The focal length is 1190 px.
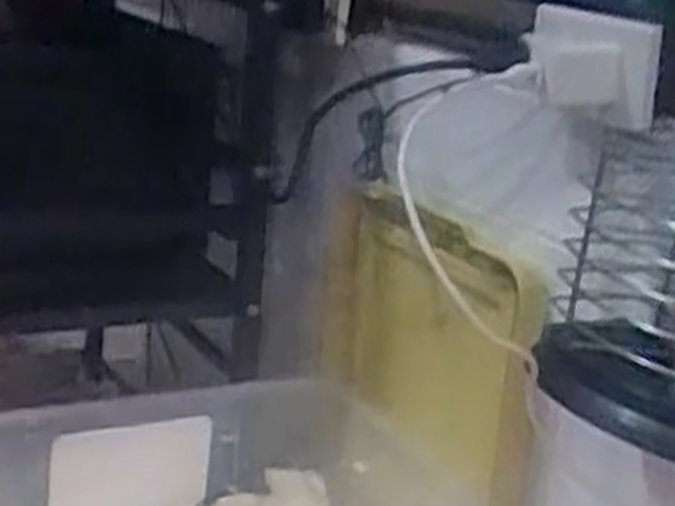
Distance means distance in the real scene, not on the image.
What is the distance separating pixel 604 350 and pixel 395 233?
15.23 inches

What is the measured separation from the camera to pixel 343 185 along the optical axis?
1.160 m

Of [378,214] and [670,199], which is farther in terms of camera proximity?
[378,214]

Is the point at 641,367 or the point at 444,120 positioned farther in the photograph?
the point at 444,120

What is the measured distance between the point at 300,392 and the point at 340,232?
0.569 ft

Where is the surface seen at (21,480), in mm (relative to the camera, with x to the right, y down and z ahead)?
(-279, 201, 1060)

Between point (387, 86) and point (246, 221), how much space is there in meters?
0.217

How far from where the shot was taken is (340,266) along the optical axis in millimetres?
1206

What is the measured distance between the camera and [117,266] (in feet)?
3.906

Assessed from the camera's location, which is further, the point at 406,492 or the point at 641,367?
the point at 406,492

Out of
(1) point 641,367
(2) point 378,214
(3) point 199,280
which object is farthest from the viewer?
(3) point 199,280

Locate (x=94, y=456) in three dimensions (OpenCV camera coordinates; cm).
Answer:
(-21.7, 18.2, 107.3)

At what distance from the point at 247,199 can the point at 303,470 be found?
264 mm

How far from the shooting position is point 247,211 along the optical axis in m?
1.118

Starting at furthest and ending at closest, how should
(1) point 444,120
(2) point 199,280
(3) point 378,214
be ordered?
1. (2) point 199,280
2. (3) point 378,214
3. (1) point 444,120

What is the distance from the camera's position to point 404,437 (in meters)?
1.111

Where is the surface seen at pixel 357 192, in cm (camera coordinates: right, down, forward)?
(1.9, -5.8, 114.5)

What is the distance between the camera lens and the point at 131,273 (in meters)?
1.197

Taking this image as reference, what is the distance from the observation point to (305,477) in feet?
3.740

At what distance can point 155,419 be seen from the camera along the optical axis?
3.536 ft

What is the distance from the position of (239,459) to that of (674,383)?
533 millimetres

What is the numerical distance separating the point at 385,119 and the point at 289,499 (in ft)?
1.241

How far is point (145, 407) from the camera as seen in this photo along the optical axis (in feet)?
3.538
